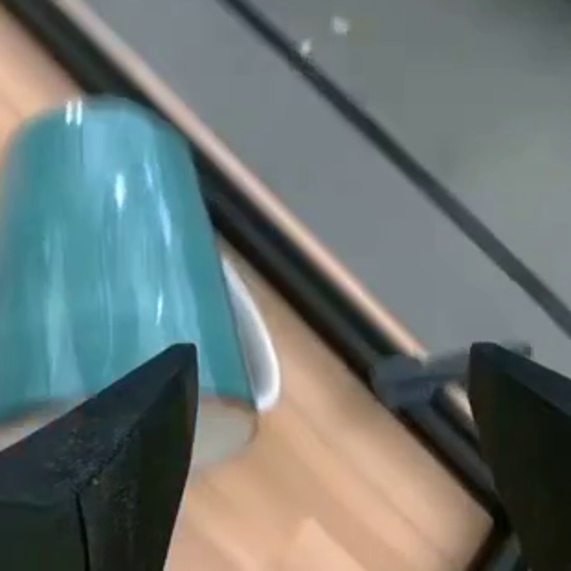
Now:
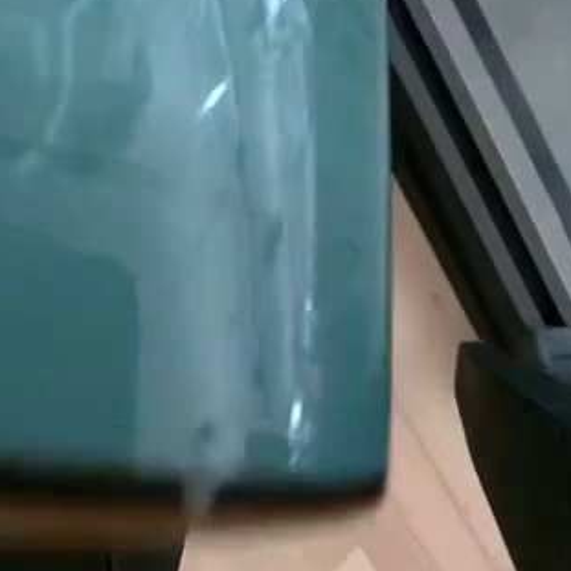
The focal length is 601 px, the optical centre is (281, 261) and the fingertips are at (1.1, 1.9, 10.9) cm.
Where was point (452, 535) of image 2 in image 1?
[381, 515]
